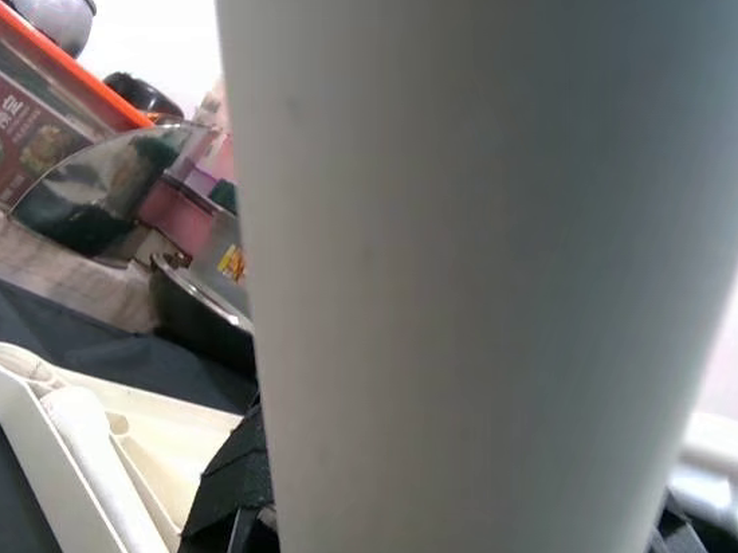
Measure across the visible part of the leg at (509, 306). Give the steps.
True span ≈ 4.7 cm
Opposite edges: (254, 306), (726, 306)
Span in pixels = 726 - 254 = 472 px
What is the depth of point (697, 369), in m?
0.056
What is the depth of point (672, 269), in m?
0.049
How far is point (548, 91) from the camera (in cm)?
4.4
